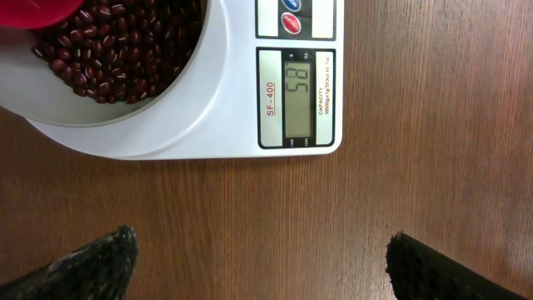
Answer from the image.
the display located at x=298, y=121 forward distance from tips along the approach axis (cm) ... 11.0
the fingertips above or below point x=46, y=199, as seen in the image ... below
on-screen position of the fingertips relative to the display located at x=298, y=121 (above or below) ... below
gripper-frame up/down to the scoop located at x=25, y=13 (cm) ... up 7.4
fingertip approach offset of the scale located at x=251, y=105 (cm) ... 10.8
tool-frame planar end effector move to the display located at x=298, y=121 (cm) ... right 2.3, up 0.7
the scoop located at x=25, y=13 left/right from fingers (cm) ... left 11.1
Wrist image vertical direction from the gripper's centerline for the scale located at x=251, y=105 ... up
